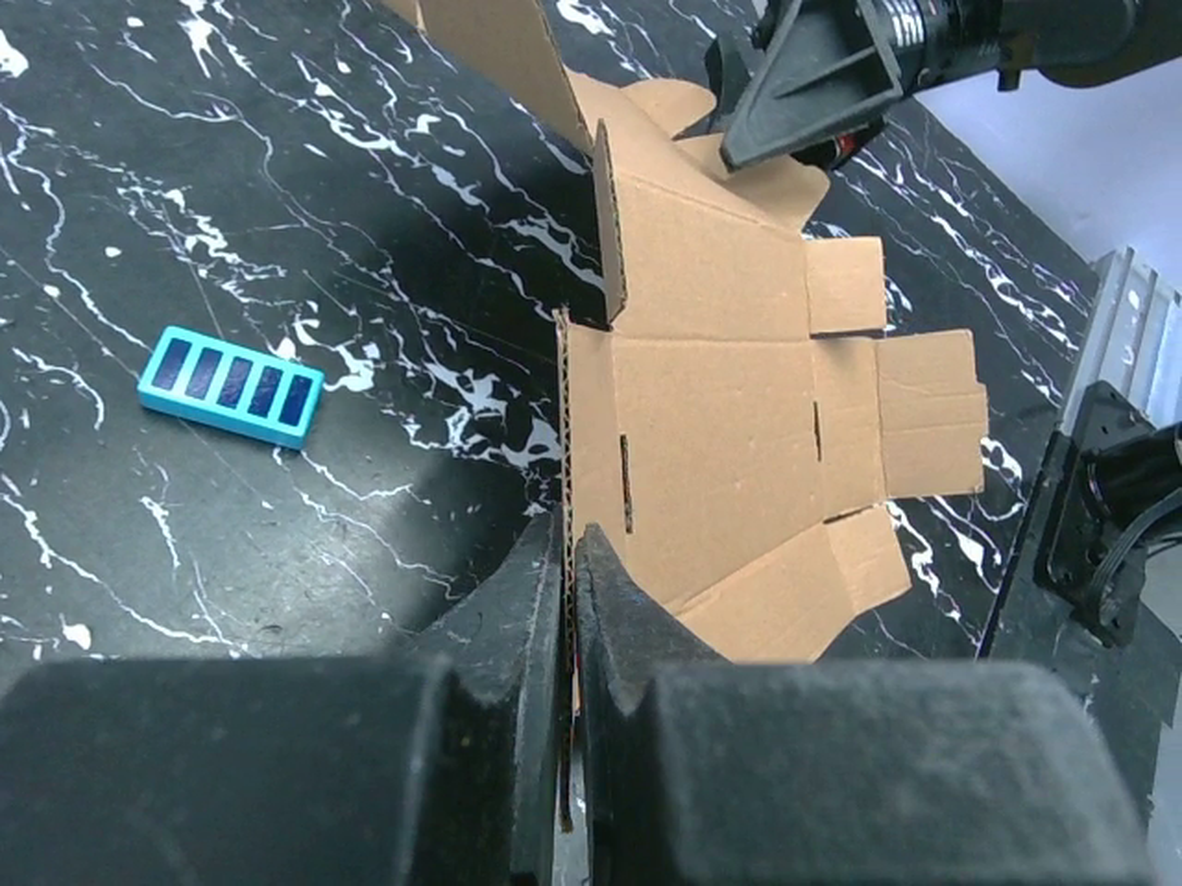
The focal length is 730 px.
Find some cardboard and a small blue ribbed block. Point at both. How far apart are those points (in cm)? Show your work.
Cardboard: pixel (745, 416), depth ~ 27.2 cm
Small blue ribbed block: pixel (204, 379), depth ~ 25.9 cm
Offset across the image ~ 19.8 cm
Depth offset = 27.2 - 25.9 = 1.3 cm
Total distance = sqrt(offset across the image**2 + depth offset**2) = sqrt(19.8**2 + 1.3**2) = 19.8 cm
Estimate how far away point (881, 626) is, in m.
0.356
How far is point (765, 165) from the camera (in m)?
0.331
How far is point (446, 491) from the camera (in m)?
0.294
